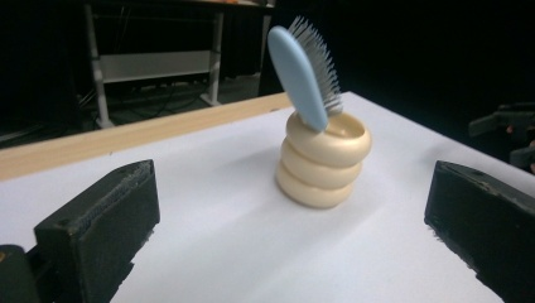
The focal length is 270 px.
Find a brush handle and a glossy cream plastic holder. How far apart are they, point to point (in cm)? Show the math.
Brush handle: pixel (290, 59), depth ≈ 23.4 cm
Glossy cream plastic holder: pixel (322, 155), depth ≈ 29.5 cm
Offset across the image ≈ 9.2 cm
Depth offset = 29.5 − 23.4 = 6.1 cm
Distance = √(offset across the image² + depth offset²) = √(9.2² + 6.1²) = 11.0 cm
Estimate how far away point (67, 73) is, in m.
1.178
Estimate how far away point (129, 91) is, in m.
1.890
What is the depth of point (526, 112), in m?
0.420
